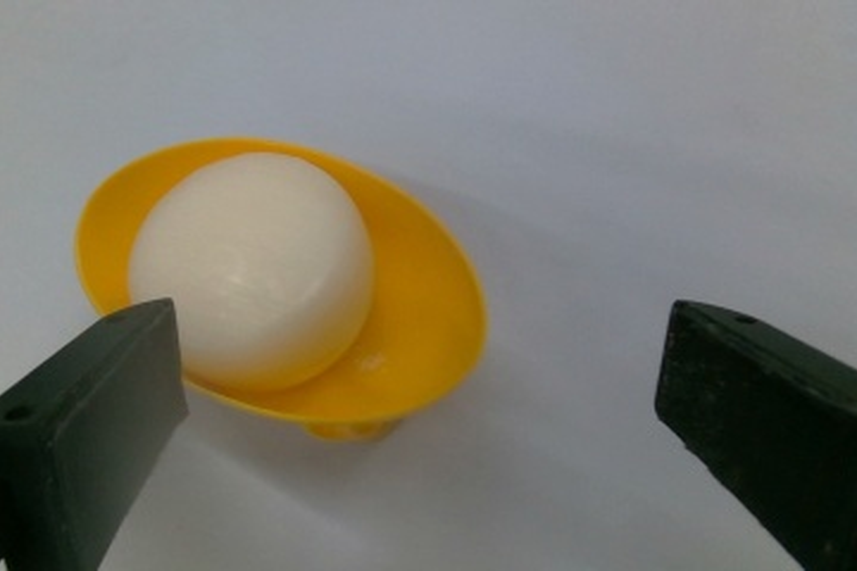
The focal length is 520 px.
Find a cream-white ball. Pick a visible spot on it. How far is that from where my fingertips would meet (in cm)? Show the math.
Where the fingertips would meet: pixel (411, 315), depth: about 11.2 cm
Cream-white ball: pixel (253, 246), depth: about 13.3 cm
Forward = object depth - fingertip depth = 13.3 - 11.2 = 2.1 cm
Right of the fingertips: about -3.9 cm
Down from the fingertips: about -1.7 cm
Total distance = sqrt(forward^2 + right^2 + down^2) = sqrt(2.1^2 + (-3.9)^2 + (-1.7)^2) = 4.7 cm
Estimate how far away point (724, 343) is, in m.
0.077
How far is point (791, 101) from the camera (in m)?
0.201
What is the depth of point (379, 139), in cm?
22.7
